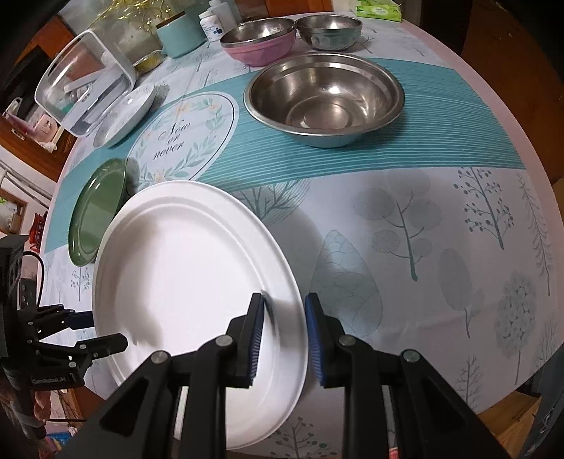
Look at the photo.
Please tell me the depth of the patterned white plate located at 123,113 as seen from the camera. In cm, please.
31.9 cm

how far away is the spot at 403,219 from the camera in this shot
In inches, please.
6.2 in

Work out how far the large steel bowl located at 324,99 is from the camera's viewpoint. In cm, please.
20.4 cm

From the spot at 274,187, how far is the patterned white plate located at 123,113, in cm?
44.7 cm

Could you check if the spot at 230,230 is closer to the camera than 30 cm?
yes

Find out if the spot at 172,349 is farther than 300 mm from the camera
no

